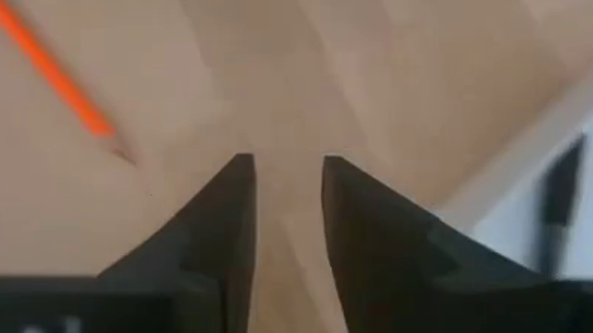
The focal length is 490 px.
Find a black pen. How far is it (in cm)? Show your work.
Pixel: (557, 200)
Opposite edges: (539, 201), (574, 208)
Size in the image = √((574 − 539)² + (208 − 201)²) = 36 px
Actual size ≈ 1.4 cm
Distance = focal length × actual size / size in the image = 490 × 1.4 / 36 = 19.1 cm
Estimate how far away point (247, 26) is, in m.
0.215
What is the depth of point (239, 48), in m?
0.213
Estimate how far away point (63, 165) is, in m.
0.207
